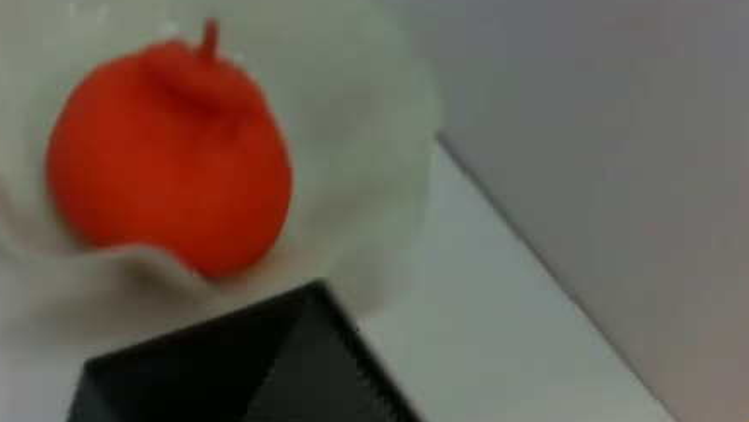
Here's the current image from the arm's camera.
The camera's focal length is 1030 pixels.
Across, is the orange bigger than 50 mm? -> yep
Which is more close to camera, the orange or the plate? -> Between the orange and the plate, the one that comes first in depth is the orange.
